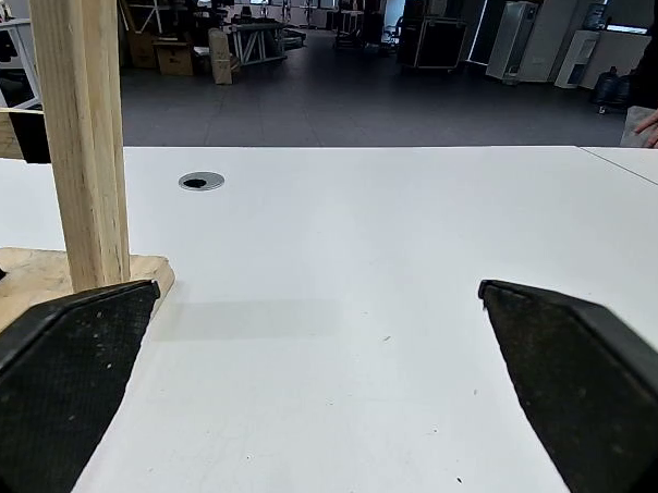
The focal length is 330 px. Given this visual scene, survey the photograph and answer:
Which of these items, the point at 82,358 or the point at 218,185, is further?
the point at 218,185

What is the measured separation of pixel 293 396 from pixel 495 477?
0.119 meters

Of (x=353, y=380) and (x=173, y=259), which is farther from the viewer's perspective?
(x=173, y=259)

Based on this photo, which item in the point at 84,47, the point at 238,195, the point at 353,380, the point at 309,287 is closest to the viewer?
the point at 84,47

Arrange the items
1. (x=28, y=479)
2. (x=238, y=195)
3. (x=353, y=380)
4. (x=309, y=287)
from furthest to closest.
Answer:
(x=238, y=195)
(x=309, y=287)
(x=353, y=380)
(x=28, y=479)

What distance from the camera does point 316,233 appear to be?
1.165ft

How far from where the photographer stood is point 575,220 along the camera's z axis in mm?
423

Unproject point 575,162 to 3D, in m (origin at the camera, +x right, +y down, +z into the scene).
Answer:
(0.424, -0.143, 0.594)

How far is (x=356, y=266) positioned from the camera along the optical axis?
12.34 inches

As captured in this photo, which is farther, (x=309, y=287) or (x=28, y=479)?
(x=309, y=287)

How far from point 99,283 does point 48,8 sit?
0.127 m

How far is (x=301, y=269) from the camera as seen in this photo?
0.304 m

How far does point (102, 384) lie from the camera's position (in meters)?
0.071

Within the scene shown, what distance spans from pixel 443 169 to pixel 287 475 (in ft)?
1.563

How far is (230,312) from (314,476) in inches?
5.16

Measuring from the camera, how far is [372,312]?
0.868 ft

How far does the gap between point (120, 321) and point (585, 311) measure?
0.102 m

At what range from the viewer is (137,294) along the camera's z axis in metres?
0.087

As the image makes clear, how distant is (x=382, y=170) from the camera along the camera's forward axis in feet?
1.659

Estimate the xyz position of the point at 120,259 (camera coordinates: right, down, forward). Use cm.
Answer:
(-12.0, 0.8, 18.8)

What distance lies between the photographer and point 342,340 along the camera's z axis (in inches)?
9.44

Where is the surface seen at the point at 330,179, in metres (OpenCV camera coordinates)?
(0.002, -0.093, 0.469)

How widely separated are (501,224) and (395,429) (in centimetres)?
29.8
